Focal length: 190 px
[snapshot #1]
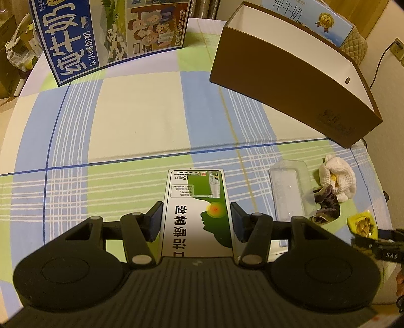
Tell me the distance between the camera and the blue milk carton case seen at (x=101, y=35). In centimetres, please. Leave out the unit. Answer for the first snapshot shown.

24.3

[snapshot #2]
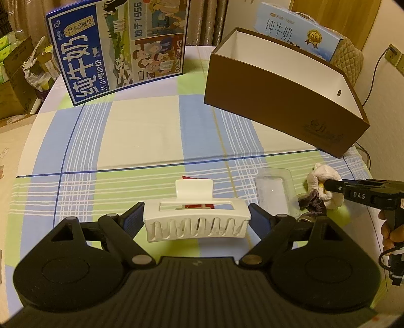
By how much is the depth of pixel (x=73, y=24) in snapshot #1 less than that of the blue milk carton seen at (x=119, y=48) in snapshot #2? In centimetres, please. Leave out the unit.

11.8

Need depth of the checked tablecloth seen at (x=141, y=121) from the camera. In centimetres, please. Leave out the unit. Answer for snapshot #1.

27.5

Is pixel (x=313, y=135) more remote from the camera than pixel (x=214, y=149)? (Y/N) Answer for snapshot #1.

Y

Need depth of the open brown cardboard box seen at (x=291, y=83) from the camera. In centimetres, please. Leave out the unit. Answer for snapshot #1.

27.0

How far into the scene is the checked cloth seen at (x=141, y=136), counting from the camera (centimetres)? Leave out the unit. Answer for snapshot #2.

33.1

